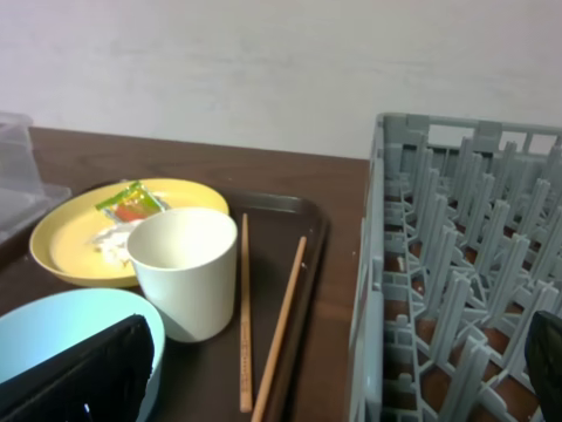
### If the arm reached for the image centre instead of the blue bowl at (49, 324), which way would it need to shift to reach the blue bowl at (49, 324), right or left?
Left.

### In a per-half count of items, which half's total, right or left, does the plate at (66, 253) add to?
Left.

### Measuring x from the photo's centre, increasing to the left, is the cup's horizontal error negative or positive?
Positive.

